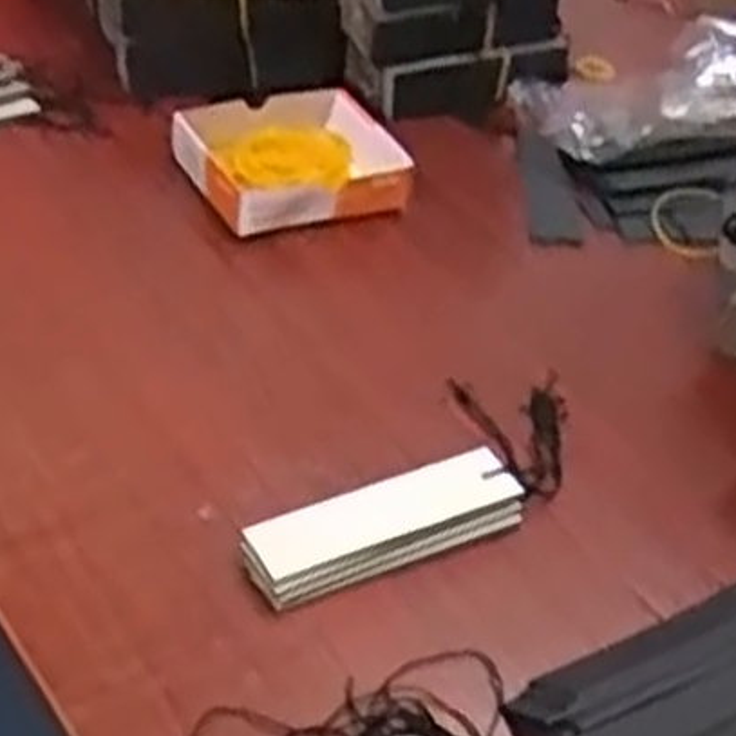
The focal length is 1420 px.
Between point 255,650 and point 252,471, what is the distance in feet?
0.35

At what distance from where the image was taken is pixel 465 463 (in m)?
0.66

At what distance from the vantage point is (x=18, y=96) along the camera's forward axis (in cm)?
88.7

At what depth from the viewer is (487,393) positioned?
2.411 feet

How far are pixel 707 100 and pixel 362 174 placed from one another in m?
0.27

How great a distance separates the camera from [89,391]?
28.07 inches

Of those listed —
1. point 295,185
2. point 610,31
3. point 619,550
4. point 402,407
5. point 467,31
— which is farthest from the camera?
point 610,31

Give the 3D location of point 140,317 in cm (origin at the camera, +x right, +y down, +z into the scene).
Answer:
(-12.2, -2.6, 76.7)

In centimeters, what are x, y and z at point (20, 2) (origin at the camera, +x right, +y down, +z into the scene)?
(-24.8, -25.9, 104.3)

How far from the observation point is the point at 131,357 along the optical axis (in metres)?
0.74

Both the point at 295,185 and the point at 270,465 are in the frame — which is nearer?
the point at 270,465

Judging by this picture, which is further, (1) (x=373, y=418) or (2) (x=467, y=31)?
(2) (x=467, y=31)

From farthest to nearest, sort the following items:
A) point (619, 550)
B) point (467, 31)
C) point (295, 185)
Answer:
point (467, 31), point (295, 185), point (619, 550)

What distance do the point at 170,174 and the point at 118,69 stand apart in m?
0.14

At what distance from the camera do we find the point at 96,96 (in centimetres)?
93.8

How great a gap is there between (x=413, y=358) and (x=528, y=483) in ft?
0.38

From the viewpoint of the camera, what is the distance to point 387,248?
84.3cm

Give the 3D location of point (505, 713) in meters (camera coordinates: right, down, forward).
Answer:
(0.056, 0.140, 0.567)

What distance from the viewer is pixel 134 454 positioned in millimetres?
672

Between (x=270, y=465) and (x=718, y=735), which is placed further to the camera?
(x=270, y=465)

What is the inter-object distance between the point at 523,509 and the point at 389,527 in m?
0.07

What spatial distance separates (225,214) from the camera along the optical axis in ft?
2.64

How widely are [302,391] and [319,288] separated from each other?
0.310 ft
